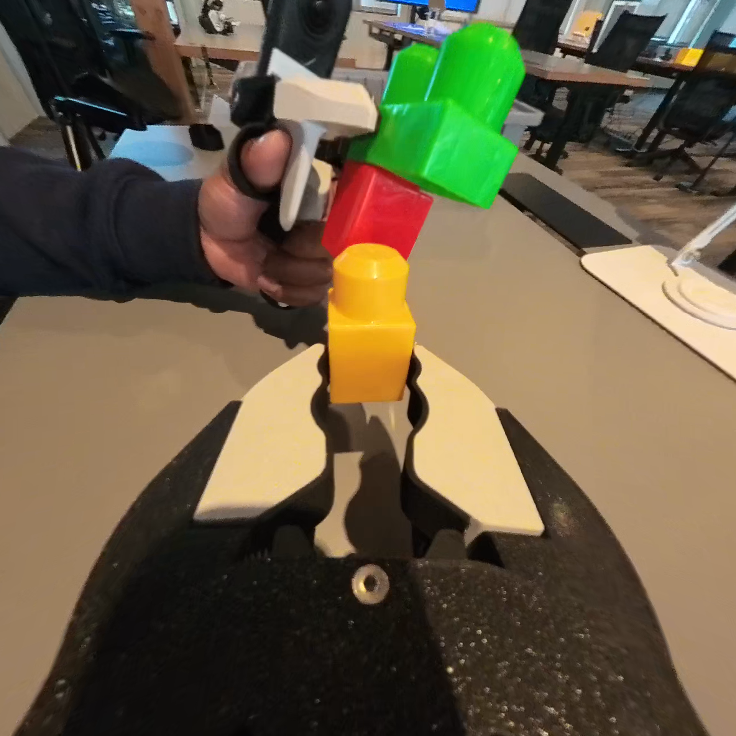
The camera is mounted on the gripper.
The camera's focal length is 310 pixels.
### what depth is the surface at (702, 319) at
A. 0.31 meters
B. 0.49 meters
A

### For this image, determine the depth of the surface at (717, 81).
A. 2.63 meters
B. 4.69 meters
A

### Say how far the surface at (228, 196) is from the surface at (74, 20).
A. 1.69 meters
B. 2.71 meters
C. 0.66 meters
D. 1.06 meters
B

### farther from camera: the surface at (74, 20) or the surface at (228, 196)?
A. the surface at (228, 196)
B. the surface at (74, 20)
B

### is the surface at (331, 523) closer than 0.087 meters to the camera
A. Yes
B. No
B

### In this picture, how far from the camera is the surface at (367, 520)?
A. 0.17 meters
B. 0.46 meters
C. 0.28 meters
A

